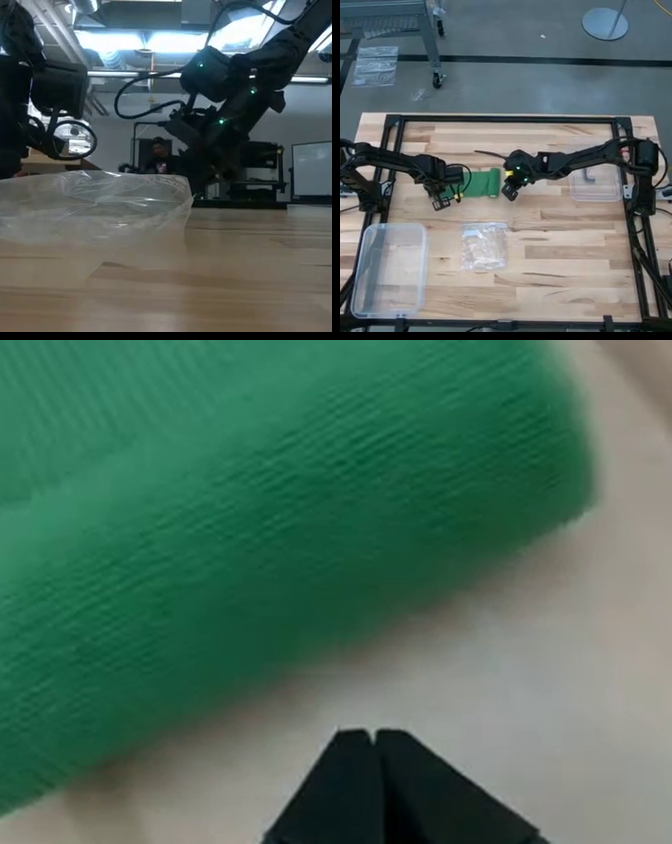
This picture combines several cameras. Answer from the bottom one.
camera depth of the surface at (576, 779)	123 mm
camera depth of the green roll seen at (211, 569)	110 mm
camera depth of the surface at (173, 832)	131 mm
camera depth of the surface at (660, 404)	139 mm
